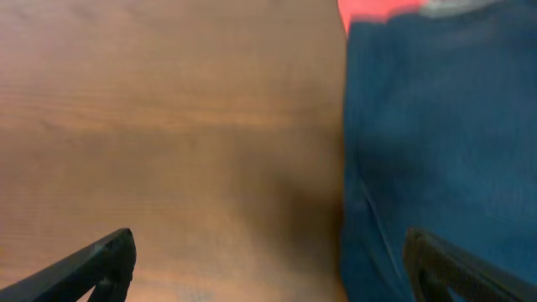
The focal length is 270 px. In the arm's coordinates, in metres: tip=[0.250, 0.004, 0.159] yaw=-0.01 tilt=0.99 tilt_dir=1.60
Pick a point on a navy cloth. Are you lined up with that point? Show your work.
Navy cloth: at (440, 117)
Where the gripper would land, going straight down: (275, 292)
Error right in the picture ≈ 0.167 m
Error up in the picture ≈ 0.154 m
Picture right, in the arm's axes = (cos(yaw), sin(yaw)) = (cos(-0.01), sin(-0.01)) = (1.000, -0.010)
Picture up, in the arm's axes = (-sin(yaw), cos(yaw)) = (0.010, 1.000)
Move = error right * picture right + error up * picture up = 0.167 * (1.000, -0.010) + 0.154 * (0.010, 1.000) = (0.169, 0.152) m
New position = tip + move = (0.250, 0.004) + (0.169, 0.152) = (0.419, 0.156) m
Length of the move = sqrt(0.169^2 + 0.152^2) = 0.227 m
Lined up (within 0.02 m)? 0.227 >= 0.02, so no
